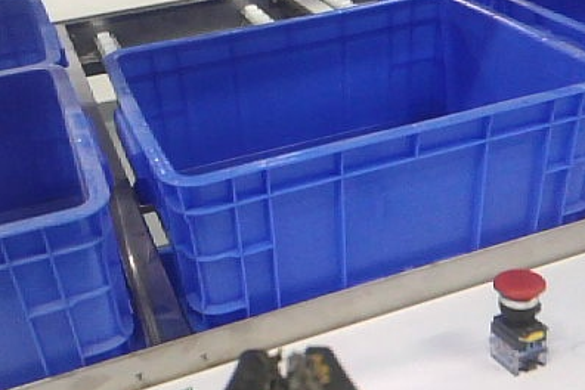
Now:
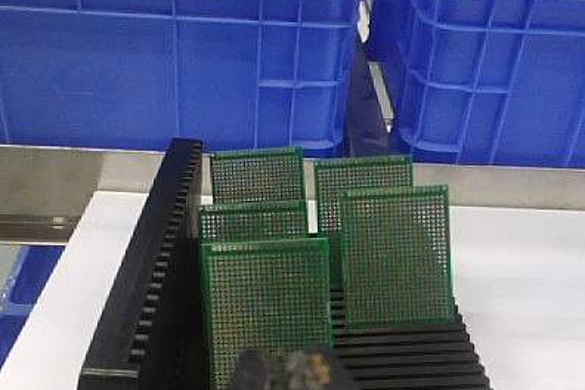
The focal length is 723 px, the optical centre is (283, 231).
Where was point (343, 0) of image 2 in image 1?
[89, 219]
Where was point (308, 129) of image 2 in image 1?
[94, 332]
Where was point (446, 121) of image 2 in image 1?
[226, 284]
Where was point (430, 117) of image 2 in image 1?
[210, 284]
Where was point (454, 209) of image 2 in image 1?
hidden
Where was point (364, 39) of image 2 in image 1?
[133, 179]
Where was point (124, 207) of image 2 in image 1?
out of view
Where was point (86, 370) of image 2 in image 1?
out of view
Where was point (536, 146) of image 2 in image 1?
[315, 277]
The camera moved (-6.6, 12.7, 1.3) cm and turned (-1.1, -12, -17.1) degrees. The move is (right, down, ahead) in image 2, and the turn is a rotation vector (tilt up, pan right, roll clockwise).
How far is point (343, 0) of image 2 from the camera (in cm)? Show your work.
In image 1: (89, 219)
Lens distortion: small
Without the rotation = (89, 219) rotated by (1.1, 12, 17.1) degrees = (256, 173)
Shift in y = 173 - 0 = 173 px
Pixels from centre = 173 - 231 = -58 px
Depth = (focal length * move down - pixels from centre * move ahead) / shift = (723 * 12.7 - (-58) * 1.3) / 173 = (9182.1 - (-75.4)) / 173 = 9257.5 / 173 = 53.5 cm
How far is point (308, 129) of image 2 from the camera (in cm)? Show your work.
In image 1: (94, 332)
Lens distortion: small
Without the rotation = (94, 332) rotated by (1.1, 12, 17.1) degrees = (229, 279)
Shift in y = 279 - 129 = 150 px
Pixels from centre = 279 - 231 = 48 px
Depth = (focal length * move down - pixels from centre * move ahead) / shift = (723 * 12.7 - 48 * 1.3) / 150 = (9182.1 - 62.4) / 150 = 9119.7 / 150 = 60.8 cm
